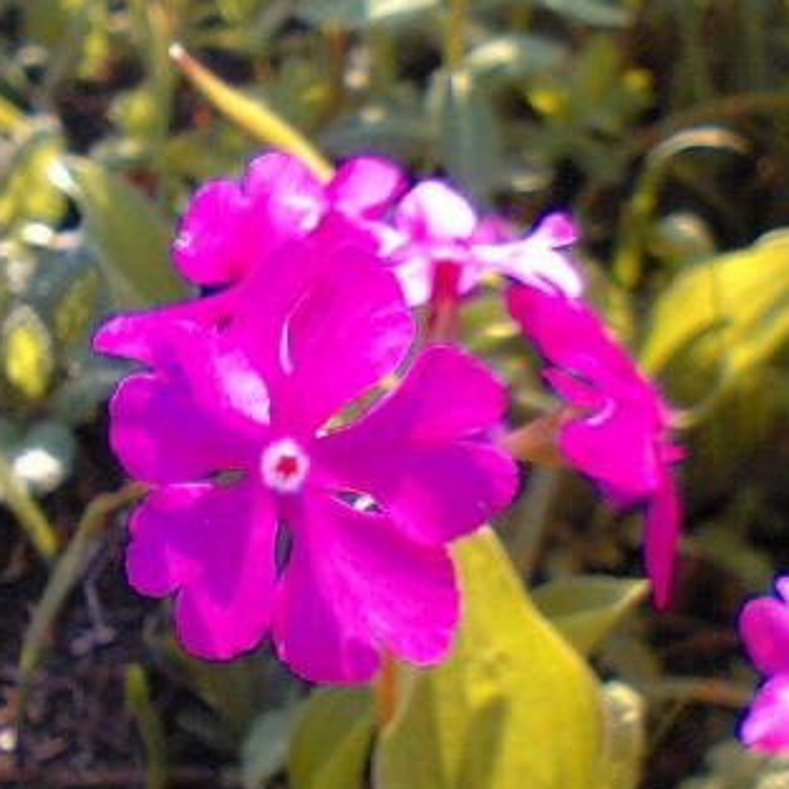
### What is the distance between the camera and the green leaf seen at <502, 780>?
25.5cm

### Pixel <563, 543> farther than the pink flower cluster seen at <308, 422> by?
11.2cm

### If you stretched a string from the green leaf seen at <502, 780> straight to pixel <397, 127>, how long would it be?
10.7cm

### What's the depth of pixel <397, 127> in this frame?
33.5cm

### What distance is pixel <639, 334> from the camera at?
32.1cm

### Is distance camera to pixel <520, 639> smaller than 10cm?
no

